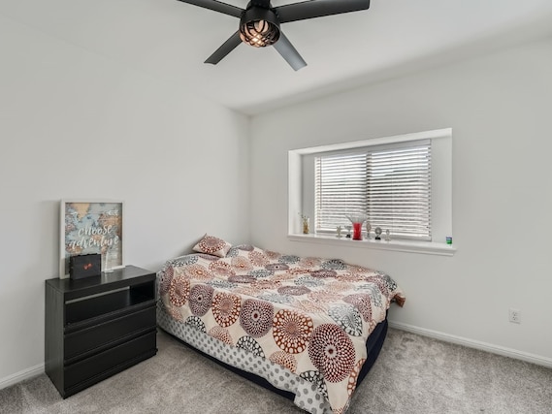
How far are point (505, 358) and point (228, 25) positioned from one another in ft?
11.1

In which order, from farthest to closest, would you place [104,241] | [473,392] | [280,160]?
[280,160] > [104,241] > [473,392]

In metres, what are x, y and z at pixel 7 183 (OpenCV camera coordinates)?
(-1.89, -0.16, 1.93)

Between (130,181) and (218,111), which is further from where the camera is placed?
(218,111)

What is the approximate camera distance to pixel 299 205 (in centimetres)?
380

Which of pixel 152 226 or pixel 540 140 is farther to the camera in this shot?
pixel 152 226

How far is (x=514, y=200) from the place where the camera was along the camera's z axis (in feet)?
7.41

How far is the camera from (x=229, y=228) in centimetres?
367

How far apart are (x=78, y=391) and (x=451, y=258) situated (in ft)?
10.2

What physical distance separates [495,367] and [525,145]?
1.75 meters

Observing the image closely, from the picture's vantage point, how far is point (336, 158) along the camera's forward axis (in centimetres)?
354

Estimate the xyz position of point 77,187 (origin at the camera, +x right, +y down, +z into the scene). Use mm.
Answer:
(-1640, -159, 2264)

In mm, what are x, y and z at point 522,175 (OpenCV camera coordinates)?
(1984, -257, 2234)

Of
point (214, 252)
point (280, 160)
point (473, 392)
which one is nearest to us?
point (473, 392)

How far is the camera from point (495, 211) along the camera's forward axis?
2339 millimetres

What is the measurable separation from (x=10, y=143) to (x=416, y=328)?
3722 millimetres

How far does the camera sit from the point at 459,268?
2494 mm

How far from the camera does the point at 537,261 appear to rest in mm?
2186

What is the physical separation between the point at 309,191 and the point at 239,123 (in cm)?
136

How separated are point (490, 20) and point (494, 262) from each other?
1853 mm

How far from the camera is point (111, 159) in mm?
2478

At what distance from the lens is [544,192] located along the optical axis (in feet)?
7.08

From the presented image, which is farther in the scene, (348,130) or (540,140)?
(348,130)
